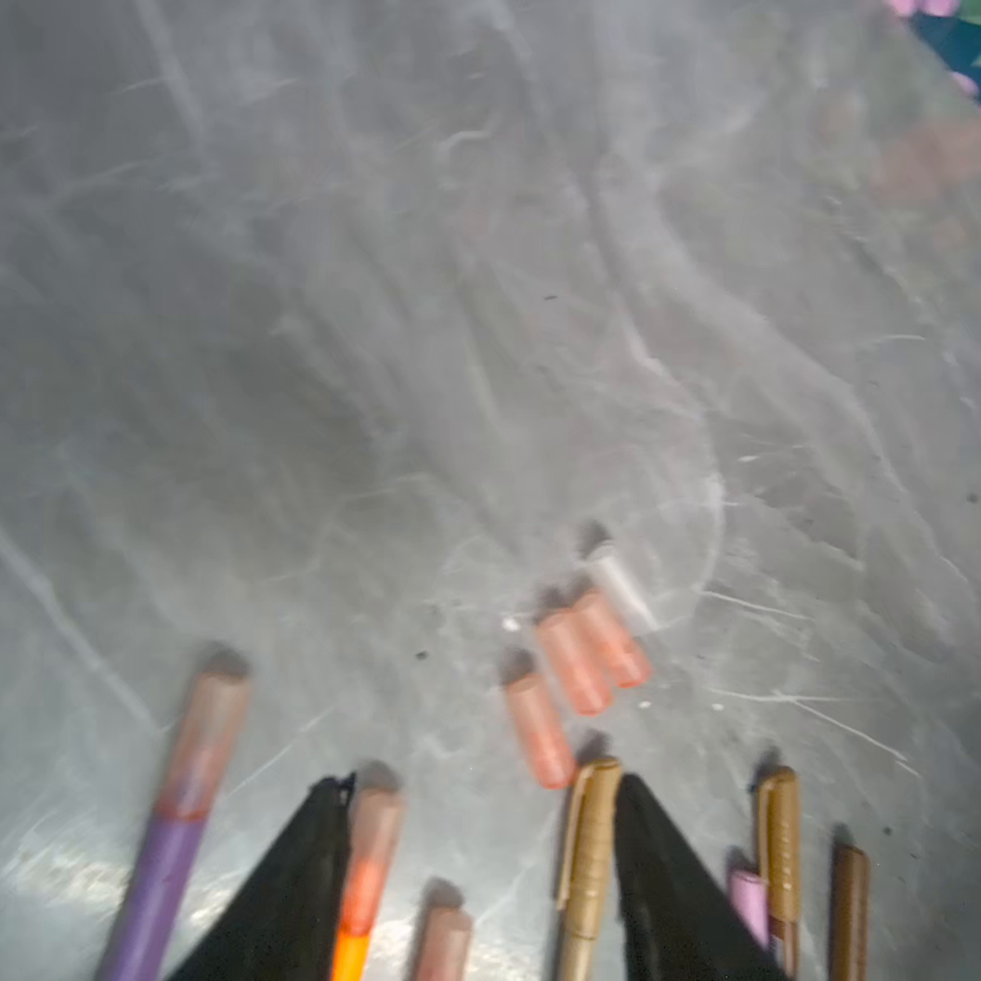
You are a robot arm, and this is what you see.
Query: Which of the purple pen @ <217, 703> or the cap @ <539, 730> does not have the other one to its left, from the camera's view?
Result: the purple pen
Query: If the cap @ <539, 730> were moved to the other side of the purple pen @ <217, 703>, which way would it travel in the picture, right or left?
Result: left
